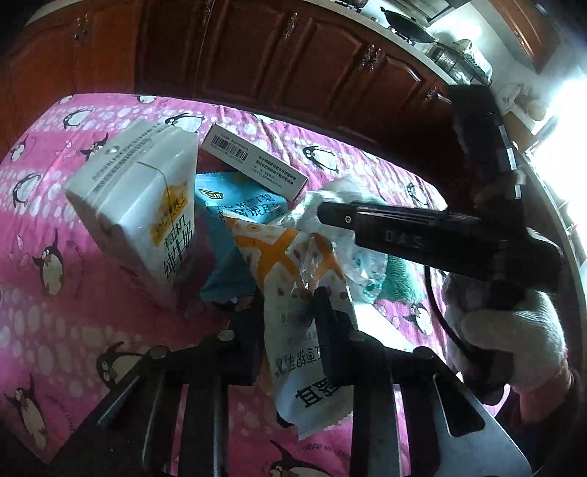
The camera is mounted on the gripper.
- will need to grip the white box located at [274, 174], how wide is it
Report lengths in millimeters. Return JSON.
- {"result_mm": 26}
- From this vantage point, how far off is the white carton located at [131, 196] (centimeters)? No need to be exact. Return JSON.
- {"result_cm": 5}
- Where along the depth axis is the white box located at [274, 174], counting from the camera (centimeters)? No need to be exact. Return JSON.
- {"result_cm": 19}
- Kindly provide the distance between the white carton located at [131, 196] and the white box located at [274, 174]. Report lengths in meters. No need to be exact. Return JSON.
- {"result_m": 0.14}
